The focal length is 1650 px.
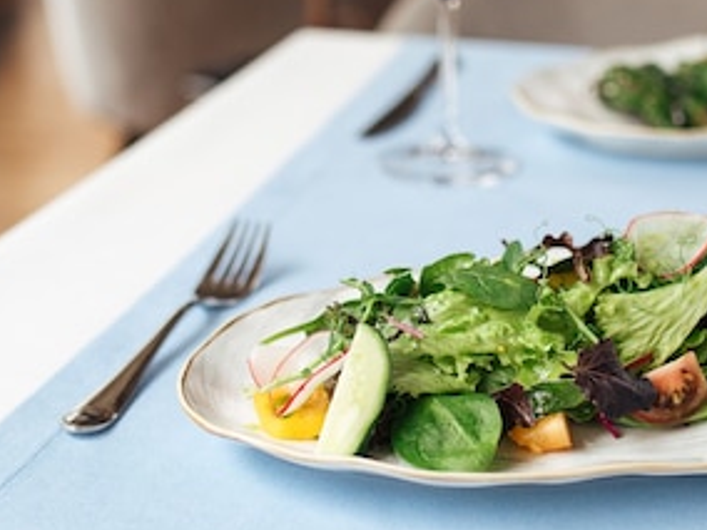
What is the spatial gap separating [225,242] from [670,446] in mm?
354

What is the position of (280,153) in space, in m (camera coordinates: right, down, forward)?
(-0.05, -0.08, 1.17)

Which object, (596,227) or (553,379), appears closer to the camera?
(553,379)

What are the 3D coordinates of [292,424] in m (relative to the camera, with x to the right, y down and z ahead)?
(-0.02, 0.07, 0.69)

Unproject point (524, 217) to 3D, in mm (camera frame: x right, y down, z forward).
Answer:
(106, -29, 1029)

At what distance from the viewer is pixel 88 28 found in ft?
8.94

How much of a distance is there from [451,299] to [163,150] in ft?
1.68

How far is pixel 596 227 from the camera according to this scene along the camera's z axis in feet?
3.21

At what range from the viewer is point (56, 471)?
72 cm

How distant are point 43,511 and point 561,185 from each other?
51cm

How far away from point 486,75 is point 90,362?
63 centimetres

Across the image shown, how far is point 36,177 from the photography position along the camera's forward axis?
367 cm

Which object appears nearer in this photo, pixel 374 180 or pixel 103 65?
pixel 374 180

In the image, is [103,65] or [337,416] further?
[103,65]

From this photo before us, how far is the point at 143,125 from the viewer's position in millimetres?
2820

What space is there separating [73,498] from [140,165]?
47cm

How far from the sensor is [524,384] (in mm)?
672

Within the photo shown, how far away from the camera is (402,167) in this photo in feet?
3.68

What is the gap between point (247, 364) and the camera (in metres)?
0.76

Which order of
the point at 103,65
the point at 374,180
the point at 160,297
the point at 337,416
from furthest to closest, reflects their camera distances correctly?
the point at 103,65
the point at 374,180
the point at 160,297
the point at 337,416

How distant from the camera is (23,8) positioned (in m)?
5.34

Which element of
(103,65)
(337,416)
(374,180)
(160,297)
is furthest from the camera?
(103,65)

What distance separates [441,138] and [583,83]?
14 centimetres
